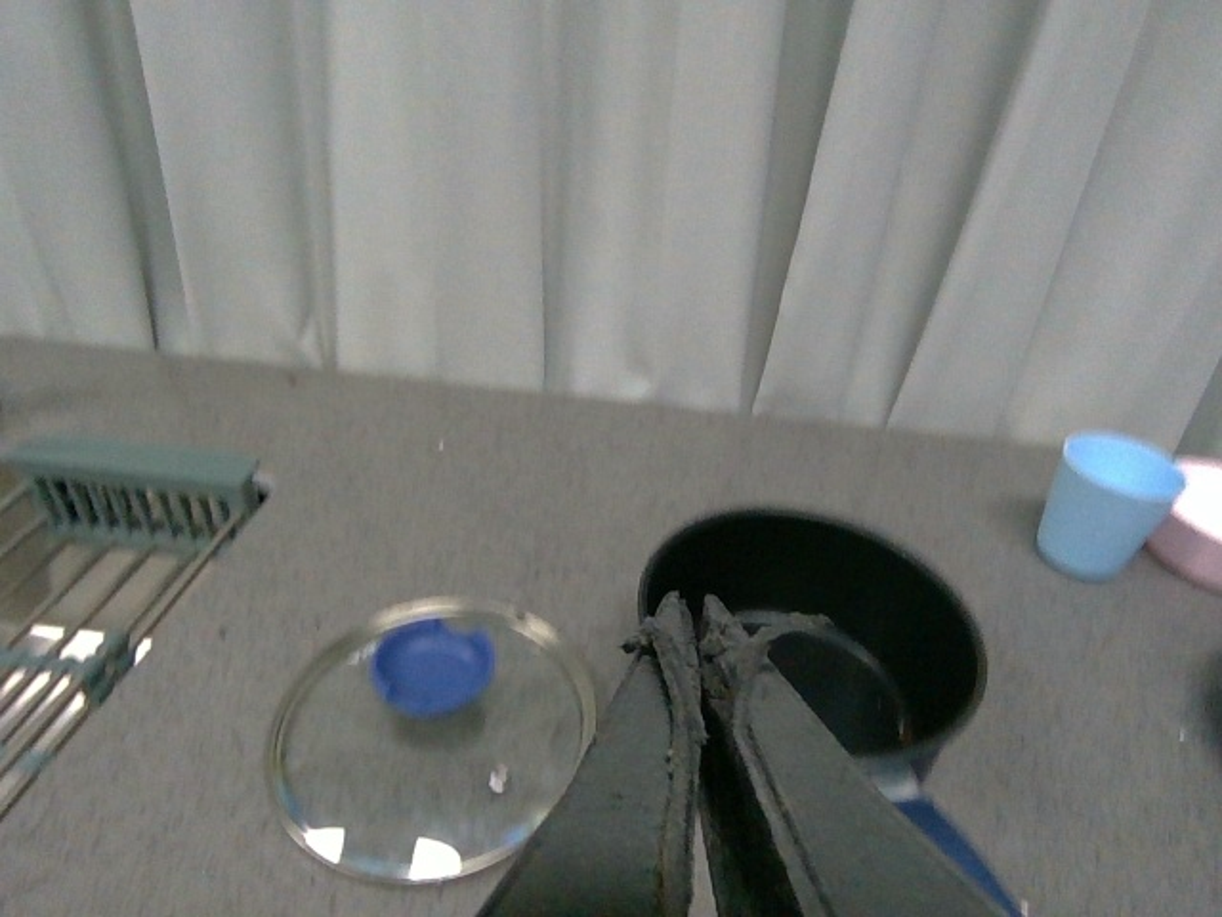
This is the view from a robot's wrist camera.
Let me know the length of the cup at (x=1117, y=486).
A) 2.3 inches
B) 4.3 inches
Answer: B
What is the distance between the cup at (x=1117, y=486) and the metal dish rack at (x=111, y=526), measured point to point?
A) 62.1 inches
B) 124.1 inches
C) 31.1 inches
D) 15.5 inches
Answer: C
